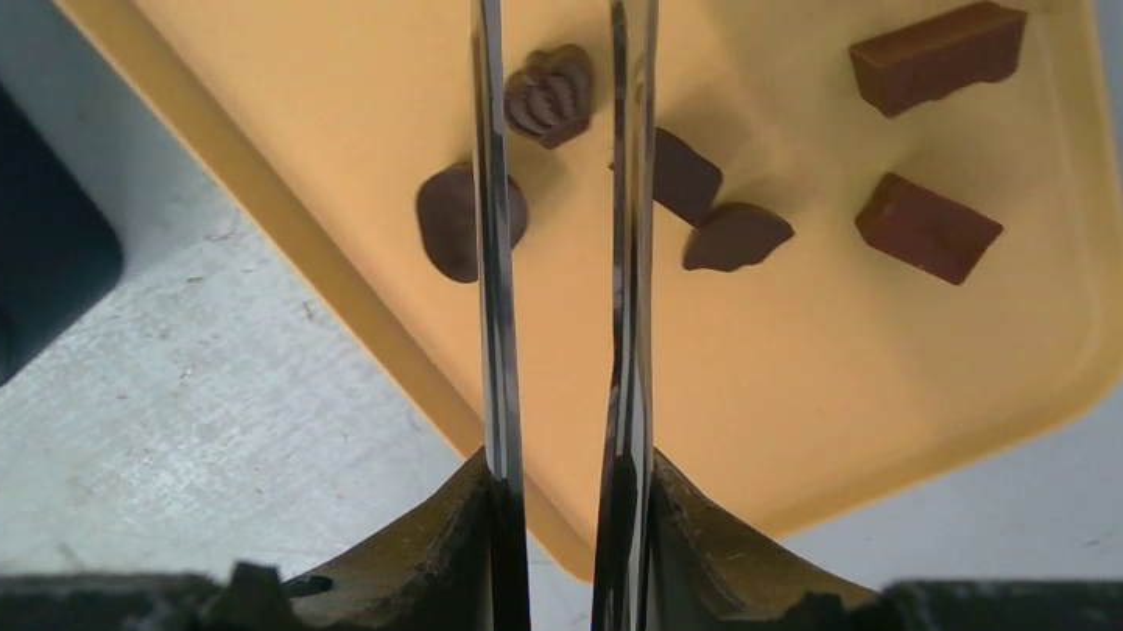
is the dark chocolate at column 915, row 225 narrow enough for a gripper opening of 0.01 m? no
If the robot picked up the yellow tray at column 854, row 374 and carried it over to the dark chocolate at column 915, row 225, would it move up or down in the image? up
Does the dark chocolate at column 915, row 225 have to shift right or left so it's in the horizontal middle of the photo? left
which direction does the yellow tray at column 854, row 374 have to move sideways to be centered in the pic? left
